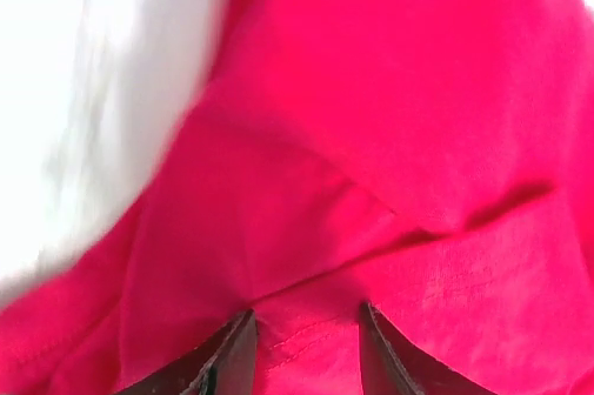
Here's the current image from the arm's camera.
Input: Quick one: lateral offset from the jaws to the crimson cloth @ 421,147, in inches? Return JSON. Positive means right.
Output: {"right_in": 1.3}
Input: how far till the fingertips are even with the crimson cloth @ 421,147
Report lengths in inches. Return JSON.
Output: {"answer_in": 1.2}
